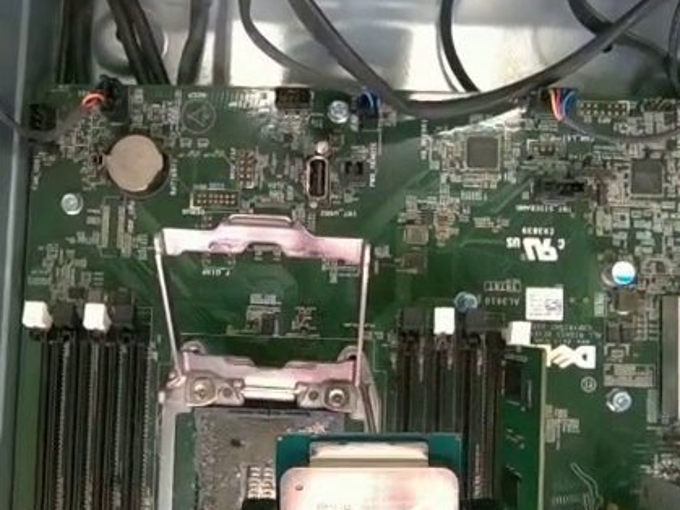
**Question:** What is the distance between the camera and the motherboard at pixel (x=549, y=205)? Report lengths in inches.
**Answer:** Maybe 9.0 in.

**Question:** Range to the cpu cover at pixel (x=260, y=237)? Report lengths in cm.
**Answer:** Somewhere near 22.5 cm.

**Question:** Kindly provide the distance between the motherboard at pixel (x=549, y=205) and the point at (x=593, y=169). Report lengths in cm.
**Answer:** It's about 2.0 cm.

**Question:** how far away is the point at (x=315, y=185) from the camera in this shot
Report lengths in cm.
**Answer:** I'd estimate 22.0 cm.

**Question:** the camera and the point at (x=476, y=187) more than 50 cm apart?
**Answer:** no

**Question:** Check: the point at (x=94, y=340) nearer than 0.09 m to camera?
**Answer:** no

